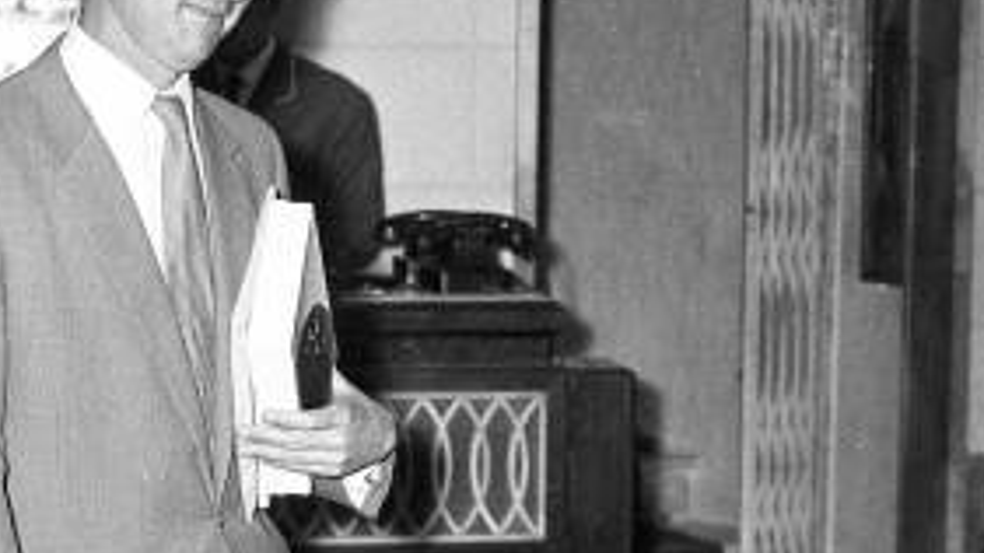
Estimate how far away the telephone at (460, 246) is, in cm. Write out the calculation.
Edges: (379, 248), (539, 248)
True size across the line of sight ≈ 31.3 cm
Size in the image = 539 - 379 = 160 px
Focal length ≈ 2860 px
Distance from the camera = focal length · true size / size in the image = 2860 · 31.3 / 160 = 559.5 cm
